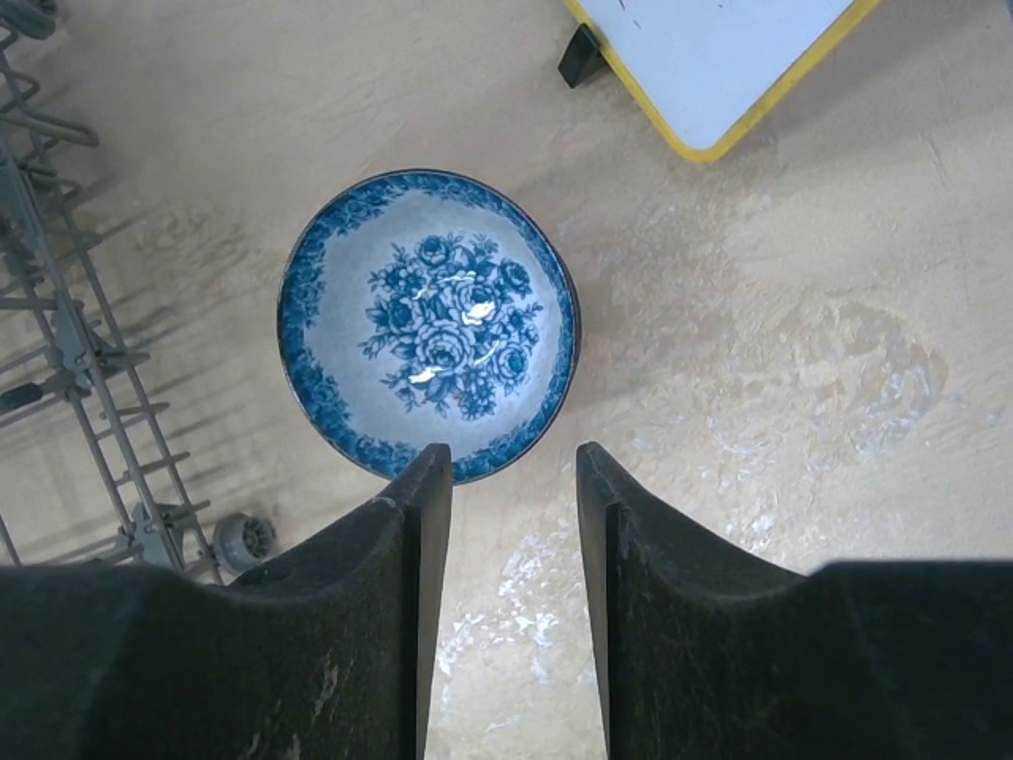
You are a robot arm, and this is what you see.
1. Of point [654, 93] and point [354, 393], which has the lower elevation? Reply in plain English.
The one that's lower is point [654, 93].
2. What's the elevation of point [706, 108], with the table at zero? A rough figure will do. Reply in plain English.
Measured up from the table, point [706, 108] is at 45 mm.
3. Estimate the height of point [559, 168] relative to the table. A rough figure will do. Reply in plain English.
Measured up from the table, point [559, 168] is at 0 mm.
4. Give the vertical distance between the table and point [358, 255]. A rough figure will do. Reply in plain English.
Point [358, 255] is 83 mm above the table.
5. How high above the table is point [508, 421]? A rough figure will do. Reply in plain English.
Measured up from the table, point [508, 421] is at 76 mm.
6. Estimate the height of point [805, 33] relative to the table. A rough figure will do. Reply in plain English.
Measured up from the table, point [805, 33] is at 88 mm.
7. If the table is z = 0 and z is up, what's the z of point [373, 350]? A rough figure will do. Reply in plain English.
Point [373, 350] is 68 mm above the table.
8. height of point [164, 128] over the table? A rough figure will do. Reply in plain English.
Measured up from the table, point [164, 128] is at 0 mm.
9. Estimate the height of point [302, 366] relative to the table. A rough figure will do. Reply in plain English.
Relative to the table, the height of point [302, 366] is 99 mm.
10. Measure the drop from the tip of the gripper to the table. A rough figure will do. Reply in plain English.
To bring its tips level with the table, the hand must descend 182 mm.
